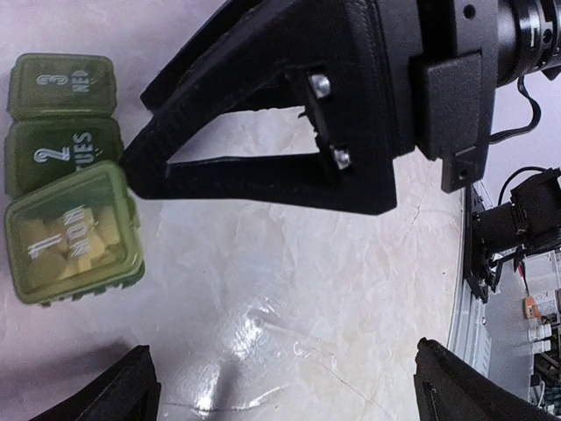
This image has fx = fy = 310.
If I'm looking through this camera, how far away is the spot at pixel [249, 334] in centimeters? I'd say 12.8 centimeters.
If I'm looking through this camera, how far away is the spot at pixel [117, 334] in centimeters? I'd say 9.4 centimeters.
If I'm looking through this camera, how far away is the spot at pixel [135, 370] in centimeters? I'd say 8.0 centimeters.
If I'm looking through this camera, how far away is the spot at pixel [291, 382] in centimeters? I'd say 13.2 centimeters.
If I'm looking through this camera, how far away is the spot at pixel [294, 319] in centimeters? I'd say 14.6 centimeters.
If I'm looking through this camera, how far away is the spot at pixel [148, 180] in centimeters? I'd say 8.3 centimeters.
Would you say the spot at pixel [122, 197] sits under 10 centimeters away from the camera? Yes.
Checking: how far is the spot at pixel [135, 370] from the spot at pixel [117, 334] in centimeters? Close to 2.0 centimeters.
